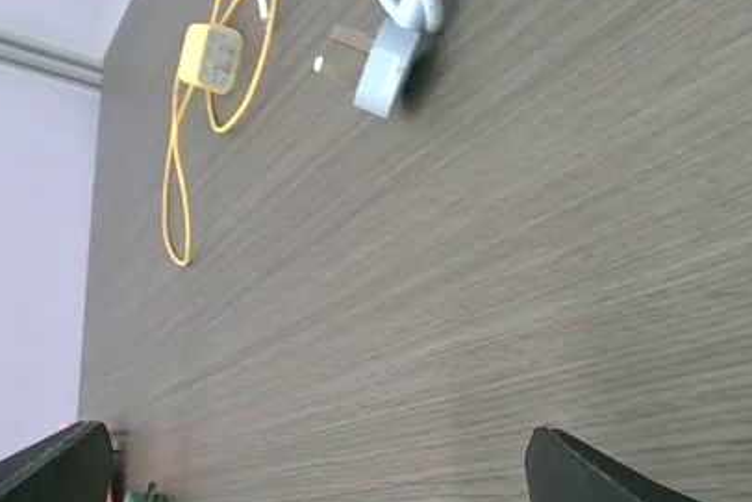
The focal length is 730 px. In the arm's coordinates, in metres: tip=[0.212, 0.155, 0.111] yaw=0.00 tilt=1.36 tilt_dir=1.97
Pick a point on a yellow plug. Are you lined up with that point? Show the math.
Yellow plug: pixel (212, 47)
Going straight down, the gripper lands at: (635, 472)
Gap right in the picture ≈ -0.269 m
Gap up in the picture ≈ 0.299 m
Picture right, in the arm's axes = (cos(yaw), sin(yaw)) = (cos(0.00), sin(0.00)) = (1.000, 0.000)
Picture up, in the arm's axes = (-sin(yaw), cos(yaw)) = (0.000, 1.000)
Move = gap right · picture right + gap up · picture up = -0.269 · (1.000, 0.000) + 0.299 · (0.000, 1.000) = (-0.269, 0.299) m
Target = tip + move = (0.212, 0.155) + (-0.269, 0.299) = (-0.057, 0.454) m
Distance to move = √((-0.269)² + 0.299²) = 0.402 m
Lined up (within 0.02 m)? 0.402 ≥ 0.02, so no
